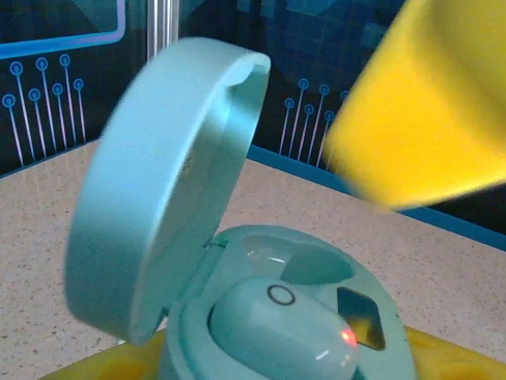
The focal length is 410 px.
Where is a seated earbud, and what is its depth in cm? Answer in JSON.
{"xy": [269, 325], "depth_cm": 5.1}
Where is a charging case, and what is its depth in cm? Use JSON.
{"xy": [137, 258], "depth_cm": 4.5}
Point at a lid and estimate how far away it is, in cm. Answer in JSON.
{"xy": [165, 169], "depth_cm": 4.3}
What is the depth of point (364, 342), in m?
0.068
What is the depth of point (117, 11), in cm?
62.9
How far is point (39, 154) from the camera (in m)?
0.592
